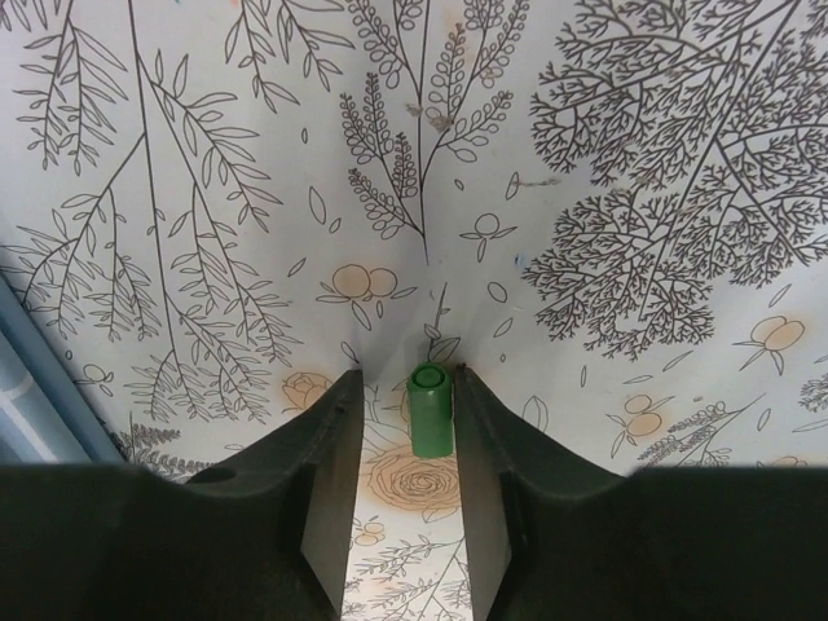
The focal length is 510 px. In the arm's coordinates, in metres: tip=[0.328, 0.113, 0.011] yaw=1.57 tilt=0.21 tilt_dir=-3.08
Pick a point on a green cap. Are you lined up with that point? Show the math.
Green cap: pixel (430, 408)
Where the gripper would land: (409, 381)
Gap right in the image ≈ 0.006 m
Gap up in the image ≈ -0.006 m
Image right, in the arm's axes = (cos(yaw), sin(yaw)) = (cos(1.57), sin(1.57)) = (0.001, 1.000)
Image up, in the arm's axes = (-sin(yaw), cos(yaw)) = (-1.000, 0.001)
Move = gap right × image right + gap up × image up = 0.006 × (0.001, 1.000) + (-0.006) × (-1.000, 0.001) = (0.006, 0.006) m
New position = tip + move = (0.328, 0.113) + (0.006, 0.006) = (0.334, 0.119) m
Distance to move = √(0.006² + 0.006²) = 0.008 m
Lined up (within 0.02 m)? 0.008 < 0.02, so yes
